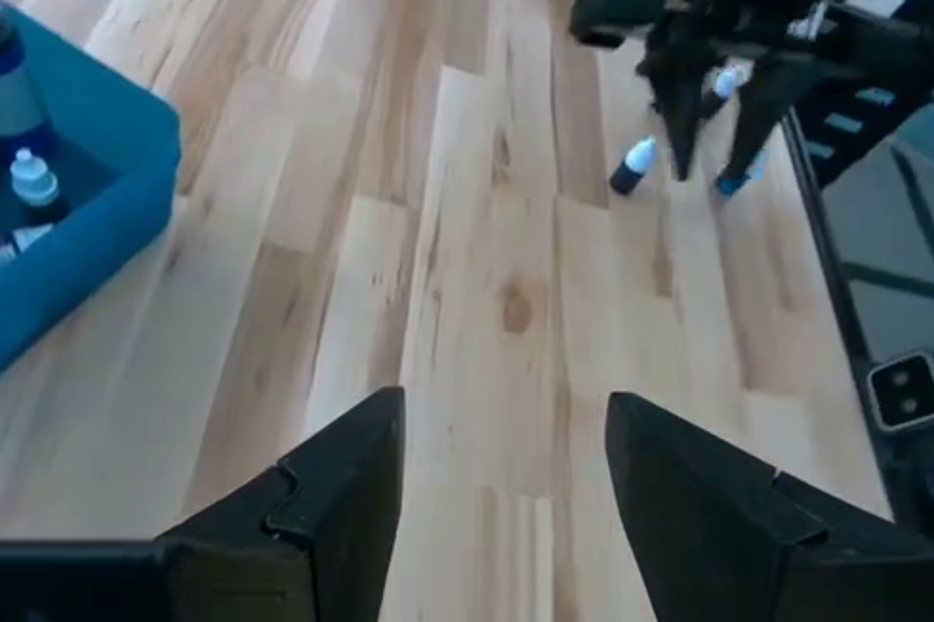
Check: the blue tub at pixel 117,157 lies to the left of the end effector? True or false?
True.
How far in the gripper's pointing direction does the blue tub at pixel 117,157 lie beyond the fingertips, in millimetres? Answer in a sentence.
In the pointing direction, the distance still to close between the jaws and the blue tub at pixel 117,157 is 238 millimetres.
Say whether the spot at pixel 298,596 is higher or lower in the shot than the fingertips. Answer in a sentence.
The spot at pixel 298,596 is lower in the shot.
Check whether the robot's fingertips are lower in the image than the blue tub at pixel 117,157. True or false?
True.
